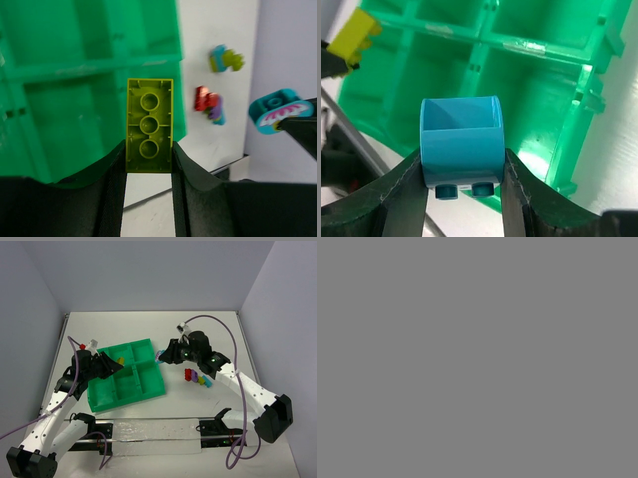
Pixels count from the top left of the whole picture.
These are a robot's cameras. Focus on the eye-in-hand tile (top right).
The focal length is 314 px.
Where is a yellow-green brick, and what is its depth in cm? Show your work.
Pixel: (354, 35)
Endpoints: (340, 57), (371, 16)
Size in the image = √((371 − 340)² + (57 − 16)²) = 51 px
True size ≈ 4.4 cm
Distance from the camera = focal length × true size / size in the image = 314 × 4.4 / 51 = 27.1 cm
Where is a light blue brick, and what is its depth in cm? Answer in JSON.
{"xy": [460, 137], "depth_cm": 12.0}
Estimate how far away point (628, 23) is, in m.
0.320
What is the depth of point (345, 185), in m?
0.526
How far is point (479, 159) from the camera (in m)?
0.121
